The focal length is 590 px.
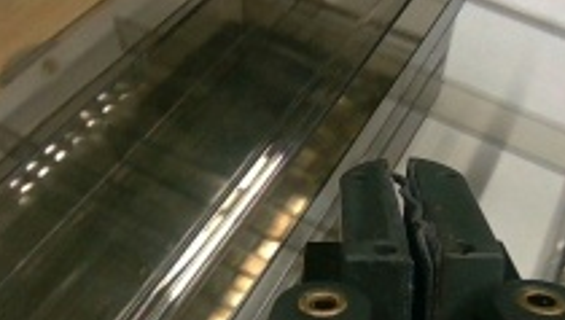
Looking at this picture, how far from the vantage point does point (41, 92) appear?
0.234m

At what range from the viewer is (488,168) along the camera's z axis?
0.274m

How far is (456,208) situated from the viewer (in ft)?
0.292

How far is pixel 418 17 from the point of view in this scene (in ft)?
0.668

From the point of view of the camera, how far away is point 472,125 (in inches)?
11.31

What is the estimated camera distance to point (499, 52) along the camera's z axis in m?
0.248

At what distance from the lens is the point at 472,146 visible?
0.282 metres

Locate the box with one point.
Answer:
(176, 151)

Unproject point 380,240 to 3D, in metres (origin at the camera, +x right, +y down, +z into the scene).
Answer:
(0.014, 0.012, 0.082)

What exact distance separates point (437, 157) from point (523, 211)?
0.048 metres

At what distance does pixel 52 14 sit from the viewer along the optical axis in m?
0.229

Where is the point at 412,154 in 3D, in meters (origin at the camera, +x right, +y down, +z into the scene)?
(0.064, -0.003, 0.282)
